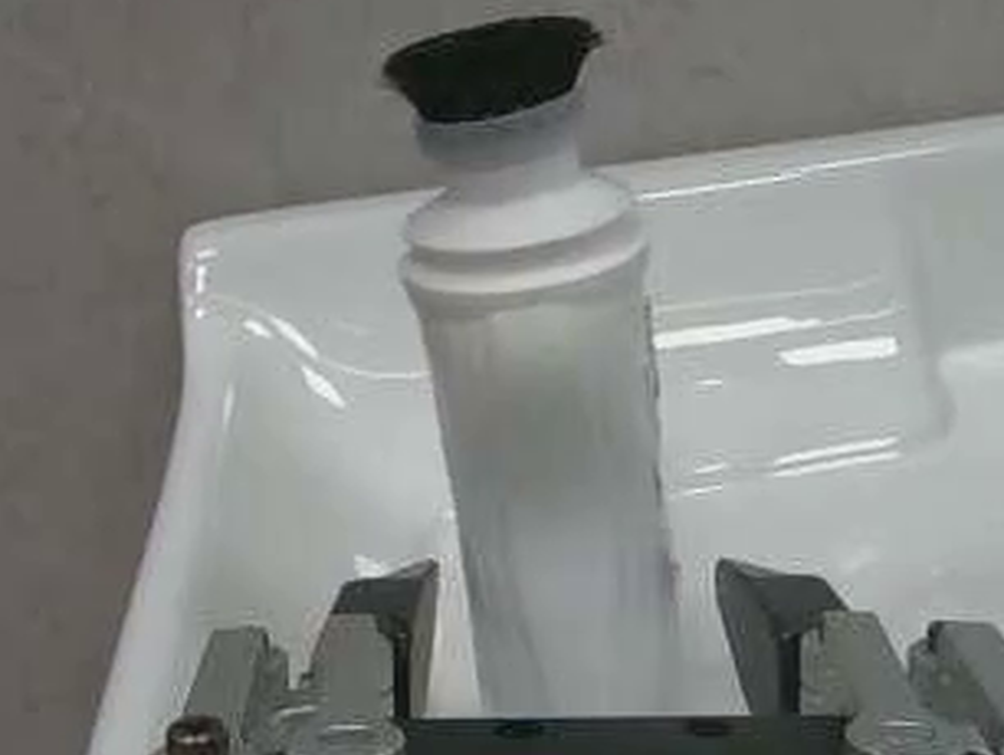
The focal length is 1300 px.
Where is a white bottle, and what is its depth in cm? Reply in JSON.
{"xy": [539, 457], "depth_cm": 20.1}
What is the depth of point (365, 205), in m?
0.390
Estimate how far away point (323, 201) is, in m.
0.397
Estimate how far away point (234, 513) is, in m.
0.303
